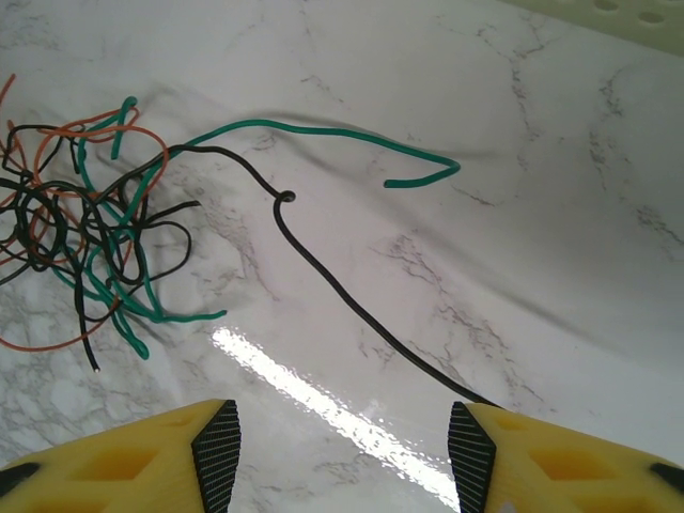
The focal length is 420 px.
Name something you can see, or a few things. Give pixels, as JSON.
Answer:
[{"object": "black cable", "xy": [378, 329]}]

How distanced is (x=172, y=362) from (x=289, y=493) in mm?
92

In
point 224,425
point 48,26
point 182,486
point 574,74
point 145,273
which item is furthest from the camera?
point 48,26

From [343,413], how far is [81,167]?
0.663ft

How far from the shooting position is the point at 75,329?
0.251 metres

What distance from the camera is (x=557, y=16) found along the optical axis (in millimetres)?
165

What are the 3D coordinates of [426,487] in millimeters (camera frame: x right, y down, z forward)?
(39, 104, 191)

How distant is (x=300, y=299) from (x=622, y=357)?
0.139 metres

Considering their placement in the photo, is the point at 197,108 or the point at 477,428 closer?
the point at 477,428

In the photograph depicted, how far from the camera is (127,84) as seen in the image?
234 mm

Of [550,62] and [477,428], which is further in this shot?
[550,62]

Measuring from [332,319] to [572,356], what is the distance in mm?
104

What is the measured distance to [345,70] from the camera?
196 mm

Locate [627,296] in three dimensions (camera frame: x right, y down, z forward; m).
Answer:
(0.112, 0.014, 0.165)

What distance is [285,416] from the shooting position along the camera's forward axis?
0.211 metres

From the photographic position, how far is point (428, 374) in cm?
18.9

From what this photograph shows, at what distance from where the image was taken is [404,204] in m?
0.190

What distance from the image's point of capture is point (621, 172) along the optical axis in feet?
0.538
